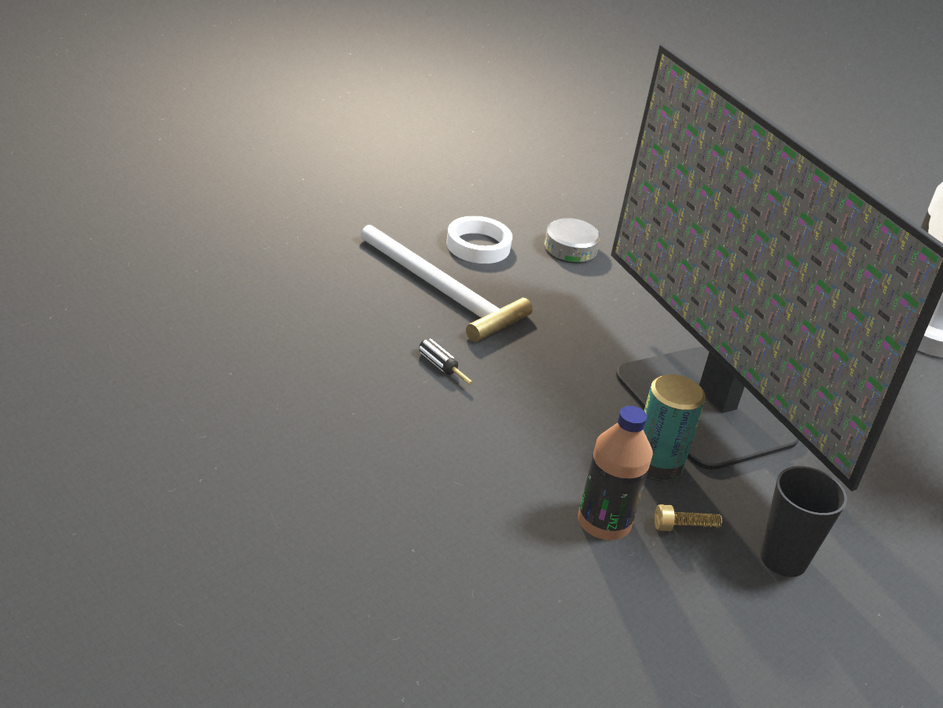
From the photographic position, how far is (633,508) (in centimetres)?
137.4

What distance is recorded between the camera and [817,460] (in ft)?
5.110

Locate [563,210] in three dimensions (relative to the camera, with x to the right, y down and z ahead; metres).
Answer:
(0.152, -0.238, 1.999)

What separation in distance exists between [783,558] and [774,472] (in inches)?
7.29

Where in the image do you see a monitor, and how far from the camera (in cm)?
(769, 278), 144.8 cm

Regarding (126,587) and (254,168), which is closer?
(126,587)

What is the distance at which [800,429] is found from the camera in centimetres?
144.8

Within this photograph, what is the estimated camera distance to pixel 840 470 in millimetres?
1400

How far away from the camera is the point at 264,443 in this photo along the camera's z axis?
4.749ft

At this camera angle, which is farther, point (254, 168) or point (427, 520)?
point (254, 168)

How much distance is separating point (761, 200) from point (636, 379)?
12.48 inches

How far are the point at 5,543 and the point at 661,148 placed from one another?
0.937 meters

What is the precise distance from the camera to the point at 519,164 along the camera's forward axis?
2.109 meters

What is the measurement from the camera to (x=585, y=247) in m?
1.852

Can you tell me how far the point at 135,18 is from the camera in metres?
2.399

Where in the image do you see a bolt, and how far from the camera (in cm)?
(683, 518), 140.8 cm

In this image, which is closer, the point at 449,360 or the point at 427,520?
the point at 427,520

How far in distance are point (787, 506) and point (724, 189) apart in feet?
1.345

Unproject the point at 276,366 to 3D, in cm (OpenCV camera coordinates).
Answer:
(-25.5, 1.6, 156.9)
